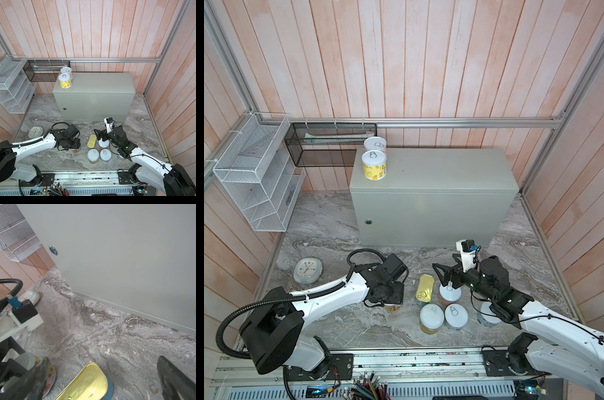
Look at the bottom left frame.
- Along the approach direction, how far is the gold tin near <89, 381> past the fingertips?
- 0.045 m in the pointing direction.
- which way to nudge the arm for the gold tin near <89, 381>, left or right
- Should be left.
